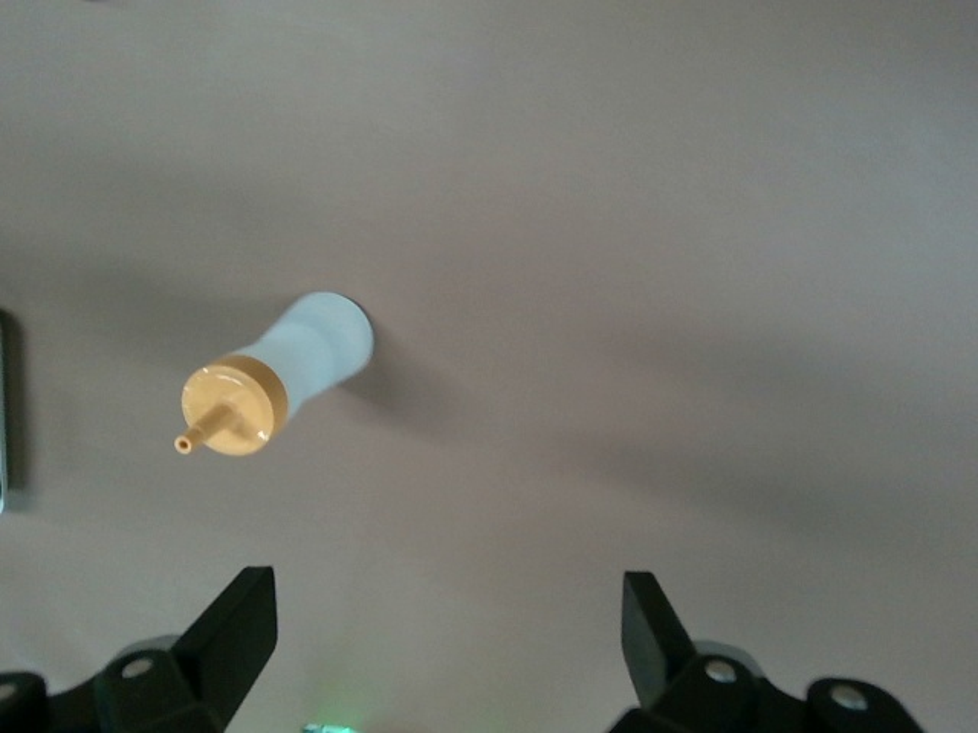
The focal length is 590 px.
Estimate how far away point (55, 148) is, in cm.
44.2
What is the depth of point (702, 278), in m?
0.423
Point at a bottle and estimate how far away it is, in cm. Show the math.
Pixel: (242, 397)
Opposite edges: (246, 347), (294, 414)
Apparent span = sqrt((294 - 246)^2 + (414 - 347)^2) = 82 px
Real span: about 4.8 cm
Distance = focal length * real span / apparent span = 590 * 4.8 / 82 = 34.5 cm
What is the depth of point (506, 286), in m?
0.440
